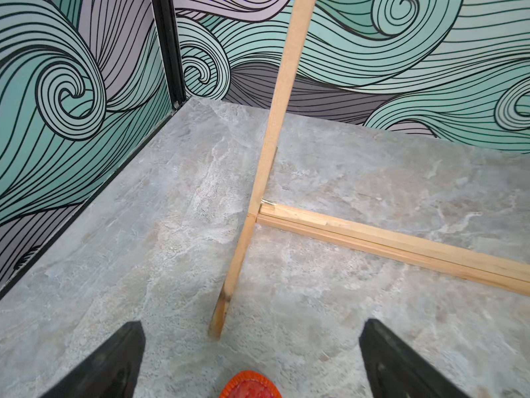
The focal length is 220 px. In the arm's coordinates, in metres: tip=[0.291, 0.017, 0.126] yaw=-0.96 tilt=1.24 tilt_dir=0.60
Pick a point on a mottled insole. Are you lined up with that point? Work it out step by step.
Mottled insole: at (249, 384)
Going straight down, the gripper lands at: (244, 378)
Error right in the image ≈ 0.004 m
Error up in the image ≈ -0.004 m
Image right, in the arm's axes = (cos(yaw), sin(yaw)) = (cos(-0.96), sin(-0.96)) = (0.574, -0.819)
Image up, in the arm's axes = (-sin(yaw), cos(yaw)) = (0.819, 0.574)
Move = error right × image right + error up × image up = 0.004 × (0.574, -0.819) + (-0.004) × (0.819, 0.574) = (-0.001, -0.006) m
New position = tip + move = (0.291, 0.017) + (-0.001, -0.006) = (0.290, 0.011) m
Distance to move = √((-0.001)² + (-0.006)²) = 0.006 m
Lined up (within 0.02 m)? 0.006 < 0.02, so yes
